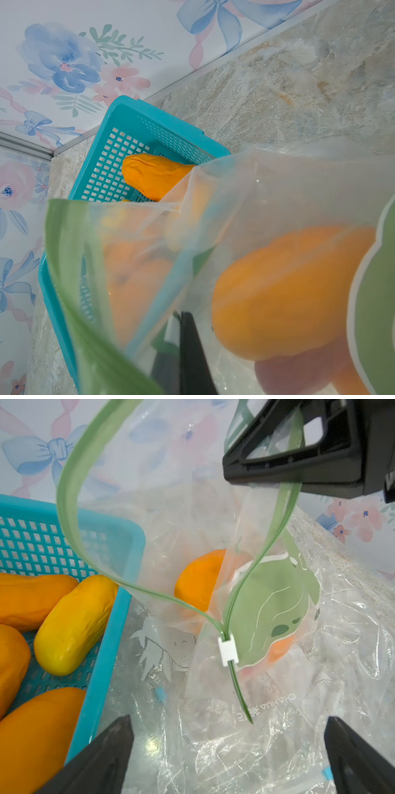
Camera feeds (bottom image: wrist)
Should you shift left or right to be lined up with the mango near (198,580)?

Left, no doubt.

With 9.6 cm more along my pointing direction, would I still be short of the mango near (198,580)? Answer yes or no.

yes

